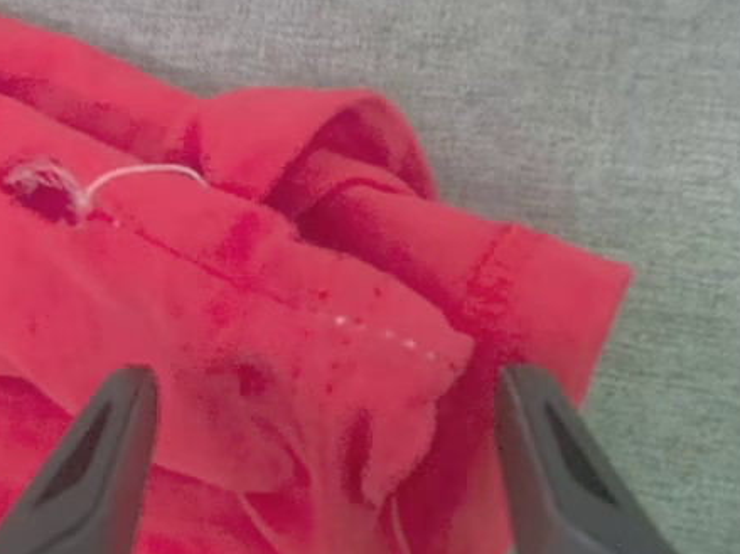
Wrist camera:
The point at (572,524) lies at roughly 83 millimeters from the camera.
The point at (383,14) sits 142 millimeters from the camera.
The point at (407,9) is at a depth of 142 millimeters.
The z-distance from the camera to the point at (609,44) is 137 millimeters.
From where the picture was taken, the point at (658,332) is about 136 millimeters away.
